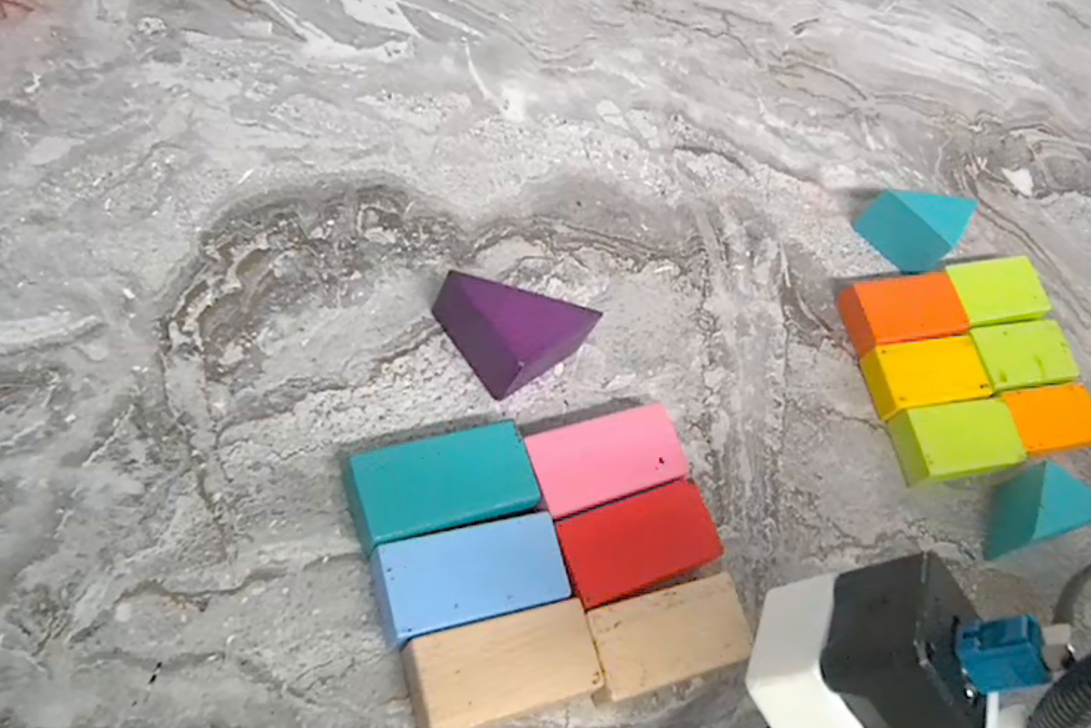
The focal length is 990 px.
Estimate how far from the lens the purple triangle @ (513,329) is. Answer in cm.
36.8 cm
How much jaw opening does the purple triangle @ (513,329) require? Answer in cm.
4.8 cm
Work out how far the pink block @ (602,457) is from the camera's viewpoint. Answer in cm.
35.7 cm
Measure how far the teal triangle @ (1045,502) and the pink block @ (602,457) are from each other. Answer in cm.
20.0 cm
